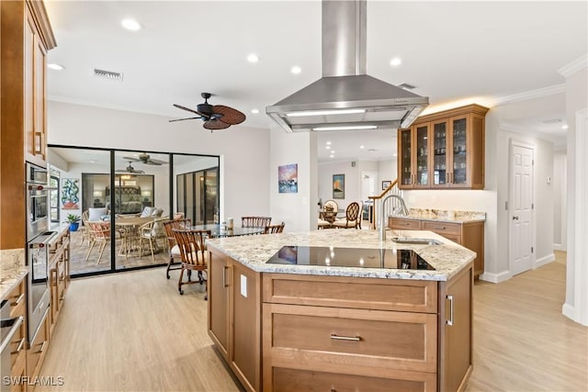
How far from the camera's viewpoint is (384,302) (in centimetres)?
150

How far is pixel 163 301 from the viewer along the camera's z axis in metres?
3.60

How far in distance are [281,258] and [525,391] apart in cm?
185

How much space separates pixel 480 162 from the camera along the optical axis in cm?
442

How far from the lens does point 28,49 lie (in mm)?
1958

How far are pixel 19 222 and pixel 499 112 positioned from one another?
535 centimetres

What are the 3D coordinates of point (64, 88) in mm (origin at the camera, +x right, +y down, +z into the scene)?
(-2967, -1391, 3945)

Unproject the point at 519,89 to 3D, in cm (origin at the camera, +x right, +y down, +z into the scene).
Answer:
(285, -135, 385)

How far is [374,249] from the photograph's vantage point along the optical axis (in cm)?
210

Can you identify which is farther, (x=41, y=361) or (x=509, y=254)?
(x=509, y=254)

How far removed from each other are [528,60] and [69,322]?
5.24 m

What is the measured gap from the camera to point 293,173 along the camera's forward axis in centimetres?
566

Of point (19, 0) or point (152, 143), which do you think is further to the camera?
point (152, 143)

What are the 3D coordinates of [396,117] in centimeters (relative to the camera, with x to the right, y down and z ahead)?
(76, -58, 228)

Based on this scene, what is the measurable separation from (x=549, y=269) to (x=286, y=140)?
504 centimetres

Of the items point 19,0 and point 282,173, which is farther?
point 282,173

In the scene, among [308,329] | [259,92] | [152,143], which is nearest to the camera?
[308,329]

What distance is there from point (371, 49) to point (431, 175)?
2.65 metres

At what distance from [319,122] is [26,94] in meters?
1.94

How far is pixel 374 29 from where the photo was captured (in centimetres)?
248

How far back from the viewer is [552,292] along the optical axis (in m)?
3.95

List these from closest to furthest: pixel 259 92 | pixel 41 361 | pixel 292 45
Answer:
pixel 41 361 → pixel 292 45 → pixel 259 92

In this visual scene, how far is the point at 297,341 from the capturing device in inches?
63.4
